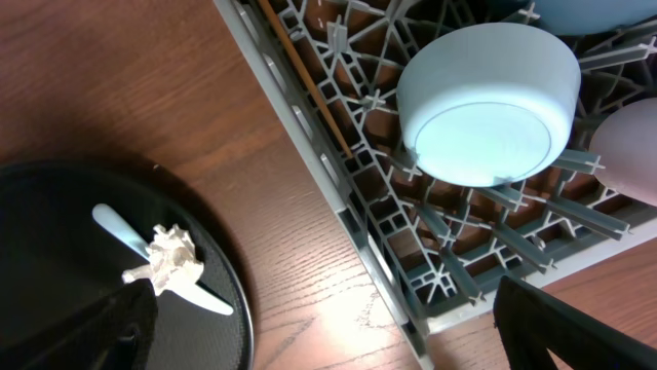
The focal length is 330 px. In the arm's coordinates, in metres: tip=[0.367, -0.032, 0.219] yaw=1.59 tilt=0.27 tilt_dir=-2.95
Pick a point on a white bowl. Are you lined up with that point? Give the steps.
White bowl: pixel (489, 85)
Where the gripper would land: (335, 204)
Gap right in the picture ≈ 0.084 m
Gap up in the picture ≈ 0.073 m
Picture right, in the arm's axes = (cos(yaw), sin(yaw)) = (cos(1.59), sin(1.59)) = (-0.019, 1.000)
Picture up, in the arm's axes = (-sin(yaw), cos(yaw)) = (-1.000, -0.019)
Move = gap right × picture right + gap up × picture up = 0.084 × (-0.019, 1.000) + 0.073 × (-1.000, -0.019) = (-0.075, 0.083) m
Goal = tip + move = (0.367, -0.032) + (-0.075, 0.083) = (0.292, 0.051) m
Length of the move = √((-0.075)² + 0.083²) = 0.112 m
Lined up (within 0.02 m)? 0.112 ≥ 0.02, so no
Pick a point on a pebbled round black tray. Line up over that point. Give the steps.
Pebbled round black tray: pixel (65, 261)
Where the gripper would land: (335, 204)
Gap right in the picture ≈ -0.291 m
Gap up in the picture ≈ -0.089 m
Picture right, in the arm's axes = (cos(yaw), sin(yaw)) = (cos(1.59), sin(1.59)) = (-0.019, 1.000)
Picture up, in the arm's axes = (-sin(yaw), cos(yaw)) = (-1.000, -0.019)
Move = gap right × picture right + gap up × picture up = -0.291 × (-0.019, 1.000) + (-0.089) × (-1.000, -0.019) = (0.095, -0.289) m
Goal = tip + move = (0.367, -0.032) + (0.095, -0.289) = (0.462, -0.321) m
Length of the move = √(0.095² + (-0.289)²) = 0.304 m
Lined up before the move (within 0.02 m)? 0.304 ≥ 0.02, so no
